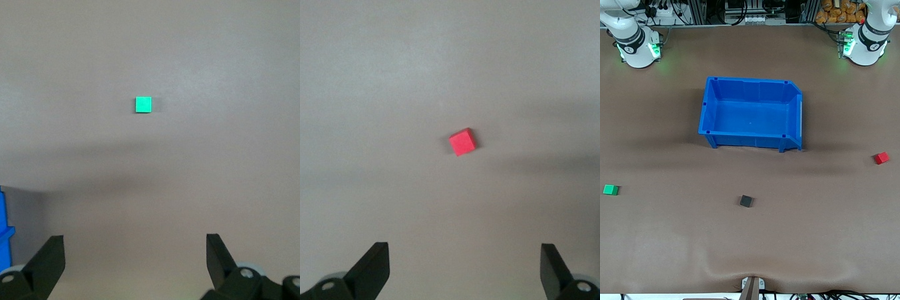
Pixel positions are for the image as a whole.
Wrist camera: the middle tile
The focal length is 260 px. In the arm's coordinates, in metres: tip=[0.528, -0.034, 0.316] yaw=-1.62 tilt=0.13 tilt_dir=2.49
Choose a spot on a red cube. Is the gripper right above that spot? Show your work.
Red cube: pixel (463, 141)
Where the gripper would land: (488, 162)
Error right in the picture: about -0.040 m
Error up in the picture: about 0.044 m
Picture right, in the arm's axes = (cos(yaw), sin(yaw)) = (cos(-1.62), sin(-1.62)) = (-0.049, -0.999)
Picture up, in the arm's axes = (-sin(yaw), cos(yaw)) = (0.999, -0.049)
Move = error right * picture right + error up * picture up = -0.040 * (-0.049, -0.999) + 0.044 * (0.999, -0.049) = (0.046, 0.038) m
Goal = tip + move = (0.528, -0.034) + (0.046, 0.038) = (0.574, 0.004) m
Length of the move = sqrt(0.046^2 + 0.038^2) = 0.060 m
Lined up (within 0.02 m)? 0.060 >= 0.02, so no
